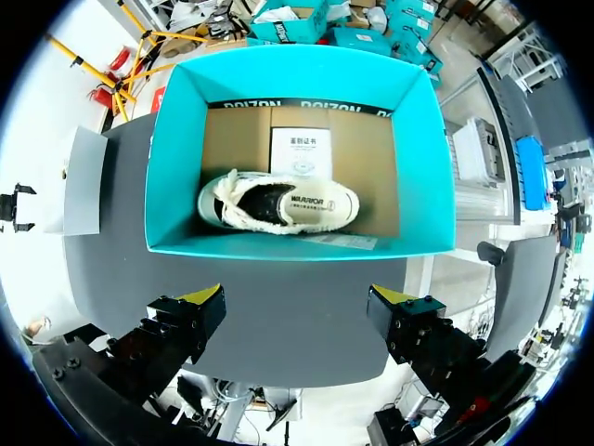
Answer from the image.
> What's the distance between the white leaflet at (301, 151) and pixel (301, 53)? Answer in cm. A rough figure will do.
Looks like 18 centimetres.
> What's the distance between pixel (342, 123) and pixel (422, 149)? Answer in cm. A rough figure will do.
Looks like 16 centimetres.
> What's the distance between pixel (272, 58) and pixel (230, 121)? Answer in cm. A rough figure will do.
Looks like 16 centimetres.
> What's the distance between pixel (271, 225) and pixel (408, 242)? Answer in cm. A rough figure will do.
Looks like 23 centimetres.
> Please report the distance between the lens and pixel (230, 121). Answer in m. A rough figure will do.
0.34 metres.
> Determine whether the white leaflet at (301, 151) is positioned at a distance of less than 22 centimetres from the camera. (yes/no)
No
